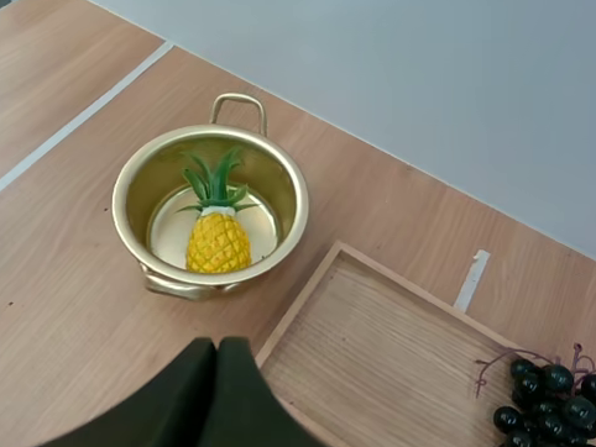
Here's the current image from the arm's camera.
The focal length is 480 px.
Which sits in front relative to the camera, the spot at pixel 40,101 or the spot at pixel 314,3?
spot at pixel 314,3
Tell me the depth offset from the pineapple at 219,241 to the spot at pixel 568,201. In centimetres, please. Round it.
7
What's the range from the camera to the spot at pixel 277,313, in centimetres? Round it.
43
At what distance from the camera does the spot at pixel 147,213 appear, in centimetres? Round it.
45
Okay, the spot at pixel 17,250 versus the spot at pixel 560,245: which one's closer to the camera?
spot at pixel 17,250
